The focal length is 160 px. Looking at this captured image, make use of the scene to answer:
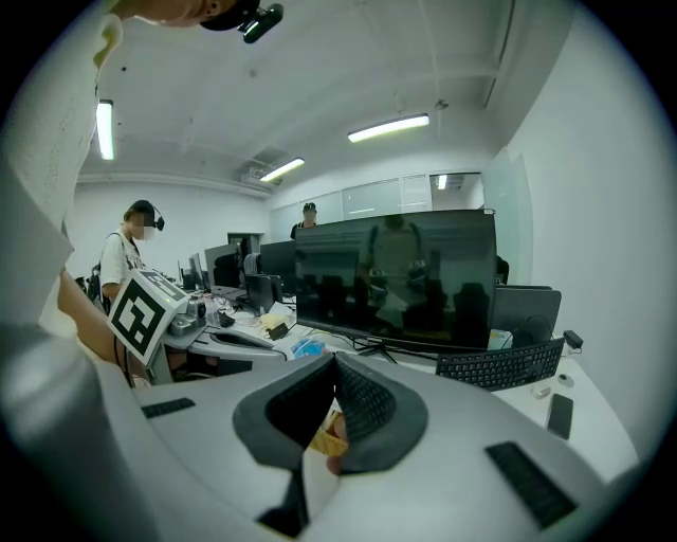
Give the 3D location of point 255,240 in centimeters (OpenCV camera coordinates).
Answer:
(-240.5, -93.2, 431.9)

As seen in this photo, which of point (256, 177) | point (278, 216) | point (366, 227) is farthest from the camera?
point (278, 216)

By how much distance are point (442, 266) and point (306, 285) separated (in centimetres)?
43.4

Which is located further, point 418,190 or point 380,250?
point 418,190

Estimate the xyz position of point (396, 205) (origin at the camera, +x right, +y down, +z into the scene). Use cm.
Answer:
(106.8, -122.4, 270.3)

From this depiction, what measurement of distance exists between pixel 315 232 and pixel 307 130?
10.999 feet

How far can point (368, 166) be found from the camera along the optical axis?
9.026ft

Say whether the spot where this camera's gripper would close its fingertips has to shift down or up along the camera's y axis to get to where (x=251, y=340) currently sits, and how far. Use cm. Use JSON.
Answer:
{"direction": "down", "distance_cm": 3.7}

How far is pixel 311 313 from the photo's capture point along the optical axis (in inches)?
22.13

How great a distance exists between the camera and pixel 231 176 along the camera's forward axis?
3.26 metres

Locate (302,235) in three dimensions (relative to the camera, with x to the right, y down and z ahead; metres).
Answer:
(-0.130, -0.135, 0.562)

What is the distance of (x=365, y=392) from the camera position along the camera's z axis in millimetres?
69

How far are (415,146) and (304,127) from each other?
6.913 feet

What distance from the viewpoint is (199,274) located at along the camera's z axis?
1.53m

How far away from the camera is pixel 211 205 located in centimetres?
313.6

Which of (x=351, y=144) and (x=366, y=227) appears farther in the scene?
(x=351, y=144)

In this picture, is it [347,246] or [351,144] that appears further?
[351,144]

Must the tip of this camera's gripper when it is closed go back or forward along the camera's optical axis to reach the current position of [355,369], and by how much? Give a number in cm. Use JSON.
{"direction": "back", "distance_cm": 2.6}

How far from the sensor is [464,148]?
73.90 inches

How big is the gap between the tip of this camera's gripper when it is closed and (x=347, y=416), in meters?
0.05

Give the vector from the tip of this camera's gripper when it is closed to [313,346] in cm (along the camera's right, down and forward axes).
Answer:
(-7.8, 20.9, 42.5)

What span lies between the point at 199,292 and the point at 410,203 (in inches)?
136.21

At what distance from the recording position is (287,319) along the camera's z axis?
0.79 m

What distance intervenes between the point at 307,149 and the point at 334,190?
1266mm

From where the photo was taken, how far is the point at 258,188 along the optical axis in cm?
379.4

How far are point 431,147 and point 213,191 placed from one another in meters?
4.85

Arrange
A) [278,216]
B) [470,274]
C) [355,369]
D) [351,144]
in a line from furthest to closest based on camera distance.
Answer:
[278,216] → [351,144] → [470,274] → [355,369]
